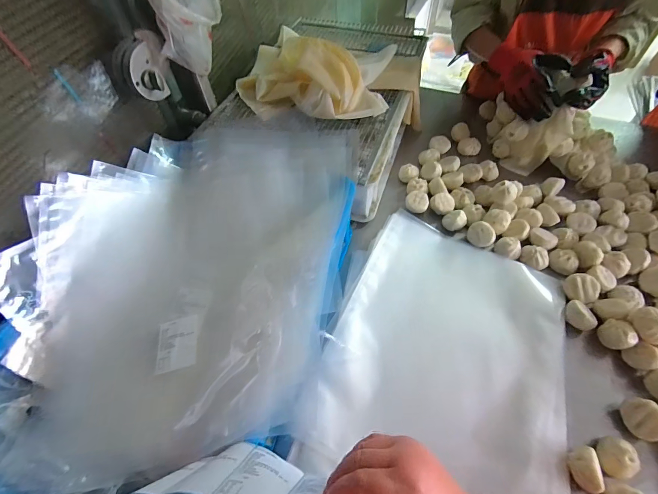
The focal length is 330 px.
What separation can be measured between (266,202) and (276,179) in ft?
0.162

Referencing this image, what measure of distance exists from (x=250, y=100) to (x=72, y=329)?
59.1cm

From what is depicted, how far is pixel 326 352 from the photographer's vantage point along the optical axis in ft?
1.763

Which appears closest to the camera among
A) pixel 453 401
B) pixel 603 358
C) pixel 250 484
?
pixel 250 484

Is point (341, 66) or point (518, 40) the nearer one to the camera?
point (341, 66)

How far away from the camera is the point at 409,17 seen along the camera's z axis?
7.785 ft

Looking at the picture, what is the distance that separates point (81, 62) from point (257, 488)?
74.4cm

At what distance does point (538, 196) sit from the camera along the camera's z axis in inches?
28.33

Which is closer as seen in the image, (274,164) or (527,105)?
(274,164)

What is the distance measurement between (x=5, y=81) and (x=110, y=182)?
0.634ft

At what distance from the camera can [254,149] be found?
65.2 centimetres

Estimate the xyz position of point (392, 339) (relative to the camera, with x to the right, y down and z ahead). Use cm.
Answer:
(10.8, 15.9, 56.5)

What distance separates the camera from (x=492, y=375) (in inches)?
20.53

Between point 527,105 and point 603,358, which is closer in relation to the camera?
point 603,358

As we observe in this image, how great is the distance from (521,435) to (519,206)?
0.441 metres

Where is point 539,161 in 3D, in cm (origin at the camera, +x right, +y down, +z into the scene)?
(50.4, -20.6, 79.0)

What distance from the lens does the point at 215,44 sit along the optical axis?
844 millimetres

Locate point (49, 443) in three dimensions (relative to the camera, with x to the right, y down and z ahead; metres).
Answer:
(-0.360, 0.253, 0.425)

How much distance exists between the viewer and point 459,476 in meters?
0.450

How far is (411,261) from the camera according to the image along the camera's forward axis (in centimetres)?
63.9

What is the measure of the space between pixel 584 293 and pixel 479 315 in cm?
19.8

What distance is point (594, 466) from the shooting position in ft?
1.427

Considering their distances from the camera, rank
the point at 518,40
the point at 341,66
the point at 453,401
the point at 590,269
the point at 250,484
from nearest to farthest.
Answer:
the point at 250,484
the point at 453,401
the point at 590,269
the point at 341,66
the point at 518,40
